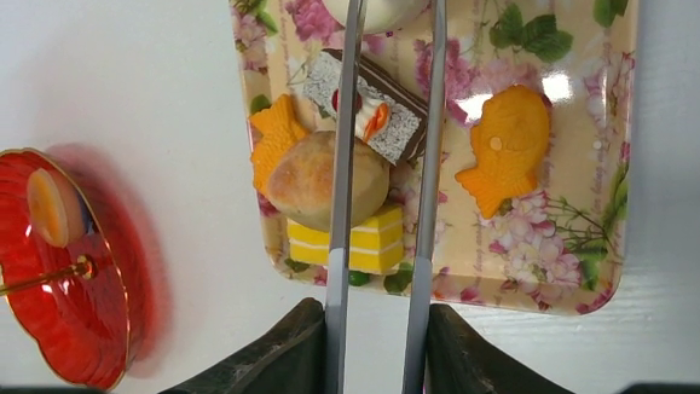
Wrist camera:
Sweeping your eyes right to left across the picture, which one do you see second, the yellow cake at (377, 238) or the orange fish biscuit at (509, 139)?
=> the yellow cake
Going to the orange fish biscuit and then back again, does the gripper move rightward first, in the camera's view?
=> yes
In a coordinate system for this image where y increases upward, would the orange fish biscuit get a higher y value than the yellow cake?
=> yes
